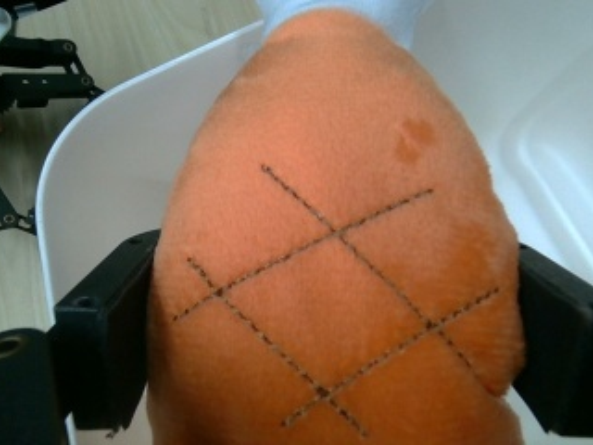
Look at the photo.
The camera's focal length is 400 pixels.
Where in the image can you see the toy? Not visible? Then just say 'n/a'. (330,214)
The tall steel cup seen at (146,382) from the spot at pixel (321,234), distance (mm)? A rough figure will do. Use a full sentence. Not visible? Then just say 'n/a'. n/a
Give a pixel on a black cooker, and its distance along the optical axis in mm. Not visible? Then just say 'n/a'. n/a
